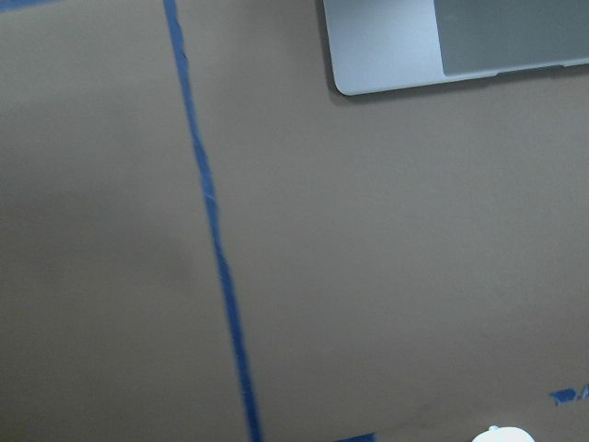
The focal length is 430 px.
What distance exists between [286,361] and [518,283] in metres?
0.195

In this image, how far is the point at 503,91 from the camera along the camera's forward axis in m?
0.341

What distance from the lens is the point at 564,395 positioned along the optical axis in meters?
0.342

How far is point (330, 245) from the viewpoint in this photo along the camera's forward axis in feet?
1.111

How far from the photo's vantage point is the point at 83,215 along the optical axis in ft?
1.098

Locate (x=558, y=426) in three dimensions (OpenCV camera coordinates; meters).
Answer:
(0.212, 0.164, 0.342)

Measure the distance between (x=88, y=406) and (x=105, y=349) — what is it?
0.154 ft

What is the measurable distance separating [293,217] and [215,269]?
73 mm

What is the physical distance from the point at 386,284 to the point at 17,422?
31.1 cm

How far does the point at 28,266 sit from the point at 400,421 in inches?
12.47

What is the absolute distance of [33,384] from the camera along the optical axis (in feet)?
1.096

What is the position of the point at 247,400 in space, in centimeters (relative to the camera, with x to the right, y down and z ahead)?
(-3.8, 13.9, 33.7)

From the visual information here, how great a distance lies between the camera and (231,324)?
1.106ft

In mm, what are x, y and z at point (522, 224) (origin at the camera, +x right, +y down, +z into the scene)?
(182, 1, 342)

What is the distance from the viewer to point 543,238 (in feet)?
1.123

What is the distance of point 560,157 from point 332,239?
19.5 centimetres

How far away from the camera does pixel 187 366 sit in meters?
0.337

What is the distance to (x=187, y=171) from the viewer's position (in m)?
0.336
